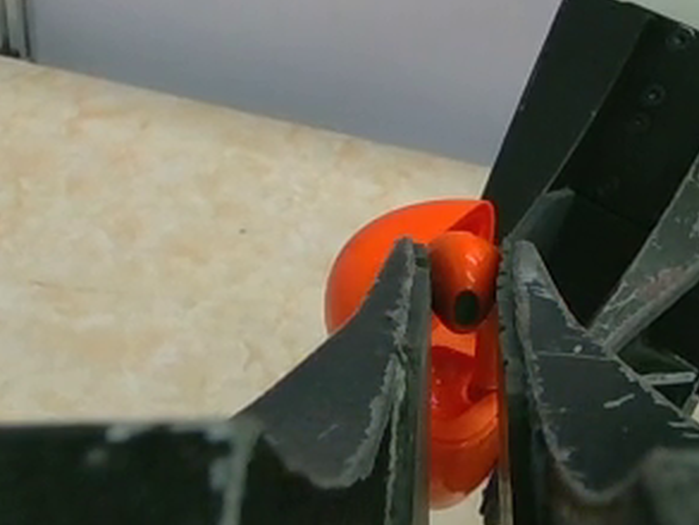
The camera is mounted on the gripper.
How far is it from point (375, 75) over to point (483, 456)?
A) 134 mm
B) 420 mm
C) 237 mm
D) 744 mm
D
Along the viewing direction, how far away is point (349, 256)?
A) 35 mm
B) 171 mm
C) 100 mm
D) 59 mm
B
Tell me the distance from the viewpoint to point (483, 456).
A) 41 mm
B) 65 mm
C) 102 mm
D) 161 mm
D
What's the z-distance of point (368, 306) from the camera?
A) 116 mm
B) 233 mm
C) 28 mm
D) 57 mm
A
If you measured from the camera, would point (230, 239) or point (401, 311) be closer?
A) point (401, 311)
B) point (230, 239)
A
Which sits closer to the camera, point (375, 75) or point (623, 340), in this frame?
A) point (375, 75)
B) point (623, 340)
B
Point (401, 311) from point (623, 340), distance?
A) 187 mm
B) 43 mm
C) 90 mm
C
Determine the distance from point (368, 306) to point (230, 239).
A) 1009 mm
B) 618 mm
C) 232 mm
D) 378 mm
B
